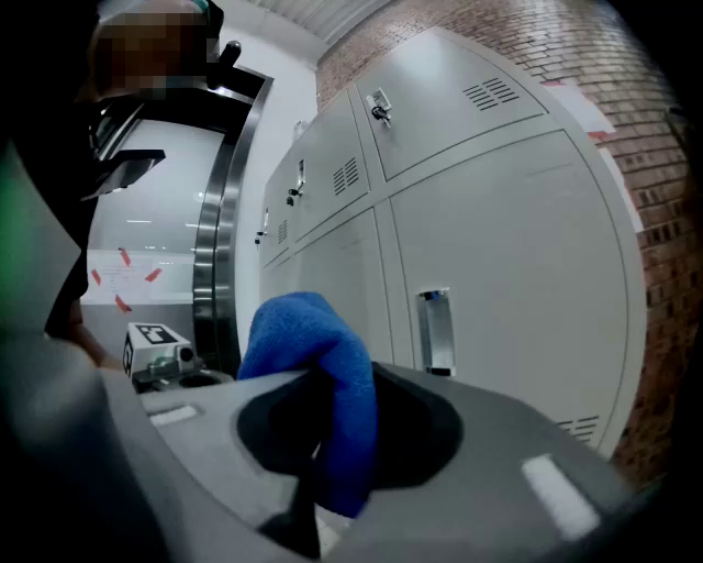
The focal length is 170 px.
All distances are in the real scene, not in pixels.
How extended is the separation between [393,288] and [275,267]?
0.454m

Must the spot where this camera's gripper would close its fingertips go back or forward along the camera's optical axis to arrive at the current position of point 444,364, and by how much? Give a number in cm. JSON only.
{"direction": "forward", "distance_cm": 6.7}

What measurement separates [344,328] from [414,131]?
30.7cm

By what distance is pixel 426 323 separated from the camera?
194mm

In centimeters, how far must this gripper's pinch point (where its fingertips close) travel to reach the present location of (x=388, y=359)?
15.1

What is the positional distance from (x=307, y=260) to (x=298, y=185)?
263 mm

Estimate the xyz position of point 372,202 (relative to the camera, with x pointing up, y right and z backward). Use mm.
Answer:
(128, 34, -259)

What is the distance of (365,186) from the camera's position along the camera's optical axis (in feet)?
0.896

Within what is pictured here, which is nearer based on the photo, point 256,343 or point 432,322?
point 256,343

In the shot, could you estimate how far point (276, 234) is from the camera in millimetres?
554

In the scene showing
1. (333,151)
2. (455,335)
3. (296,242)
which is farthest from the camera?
(296,242)

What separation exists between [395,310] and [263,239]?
67.0 cm

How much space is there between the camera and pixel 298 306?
92 mm

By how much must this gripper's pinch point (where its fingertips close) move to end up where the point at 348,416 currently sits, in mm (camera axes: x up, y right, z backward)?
(-23, 5, 29)

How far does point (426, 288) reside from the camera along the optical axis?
19.6 cm

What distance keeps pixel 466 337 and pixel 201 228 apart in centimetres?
107.8

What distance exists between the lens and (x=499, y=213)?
13.8 centimetres

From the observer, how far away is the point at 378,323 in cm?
24.4

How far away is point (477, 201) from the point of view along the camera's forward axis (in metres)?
0.153

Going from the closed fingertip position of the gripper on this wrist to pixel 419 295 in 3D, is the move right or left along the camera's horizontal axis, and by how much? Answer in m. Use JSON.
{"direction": "right", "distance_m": 0.092}

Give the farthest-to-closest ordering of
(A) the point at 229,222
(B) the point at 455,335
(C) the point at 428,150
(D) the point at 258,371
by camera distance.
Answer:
(A) the point at 229,222
(C) the point at 428,150
(B) the point at 455,335
(D) the point at 258,371

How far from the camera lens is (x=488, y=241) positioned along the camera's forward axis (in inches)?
5.81

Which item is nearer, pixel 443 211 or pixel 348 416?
pixel 348 416

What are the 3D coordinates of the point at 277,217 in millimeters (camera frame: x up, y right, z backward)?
(232, -277, -562)

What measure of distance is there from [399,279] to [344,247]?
12.7cm

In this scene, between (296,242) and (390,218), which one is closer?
(390,218)

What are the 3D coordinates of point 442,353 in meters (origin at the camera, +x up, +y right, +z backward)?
(-0.089, 0.109, -0.177)
